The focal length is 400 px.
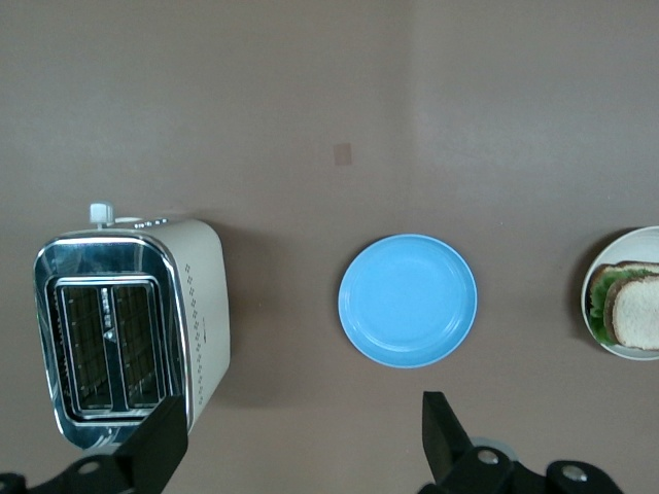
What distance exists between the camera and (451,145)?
556mm

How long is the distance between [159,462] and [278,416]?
1.760 ft

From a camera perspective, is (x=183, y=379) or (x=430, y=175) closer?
(x=183, y=379)

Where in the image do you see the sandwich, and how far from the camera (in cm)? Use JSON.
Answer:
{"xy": [637, 309], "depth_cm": 52.7}

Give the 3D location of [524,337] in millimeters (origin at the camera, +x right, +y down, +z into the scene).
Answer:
(290, 130, 601)

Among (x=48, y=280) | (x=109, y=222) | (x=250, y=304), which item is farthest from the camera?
(x=250, y=304)

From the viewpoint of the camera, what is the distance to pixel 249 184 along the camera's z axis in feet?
1.861

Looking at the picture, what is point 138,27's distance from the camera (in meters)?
0.533

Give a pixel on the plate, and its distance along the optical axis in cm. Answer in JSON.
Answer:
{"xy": [618, 351], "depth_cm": 58.1}

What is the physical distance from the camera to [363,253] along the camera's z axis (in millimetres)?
560

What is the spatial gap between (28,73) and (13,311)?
0.347 metres

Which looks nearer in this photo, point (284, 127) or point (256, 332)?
point (284, 127)

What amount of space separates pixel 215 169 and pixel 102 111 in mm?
175

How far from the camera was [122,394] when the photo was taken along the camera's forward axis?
42.8cm

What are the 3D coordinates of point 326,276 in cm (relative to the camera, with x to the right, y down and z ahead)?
(-0.9, 3.6, 58.8)

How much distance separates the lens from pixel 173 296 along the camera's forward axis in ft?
1.347

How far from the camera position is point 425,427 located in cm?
14.5

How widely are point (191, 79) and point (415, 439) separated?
24.91 inches

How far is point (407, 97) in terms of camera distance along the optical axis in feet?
1.788
